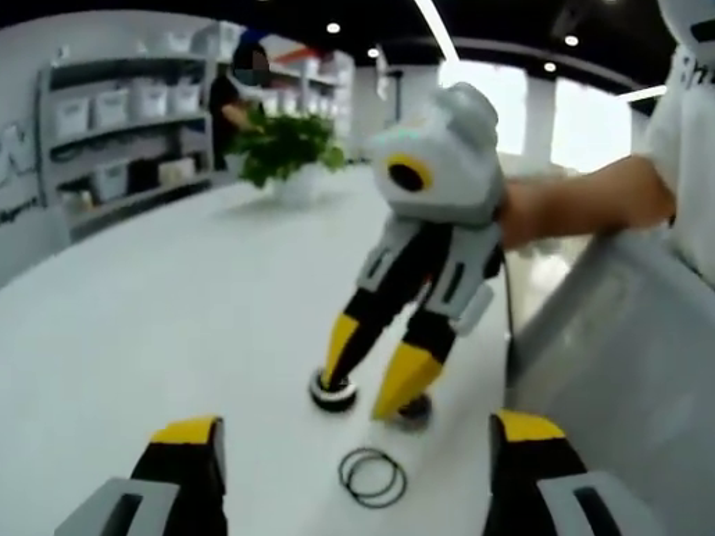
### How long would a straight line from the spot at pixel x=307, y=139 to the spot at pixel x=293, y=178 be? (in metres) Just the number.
0.126

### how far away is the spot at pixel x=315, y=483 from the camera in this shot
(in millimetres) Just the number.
174

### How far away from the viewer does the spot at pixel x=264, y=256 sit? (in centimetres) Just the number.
53.9

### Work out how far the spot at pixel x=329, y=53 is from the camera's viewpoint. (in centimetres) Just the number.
353.3

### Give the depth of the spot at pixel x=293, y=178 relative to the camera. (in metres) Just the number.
0.821

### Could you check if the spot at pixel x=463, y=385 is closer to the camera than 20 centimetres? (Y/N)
N.

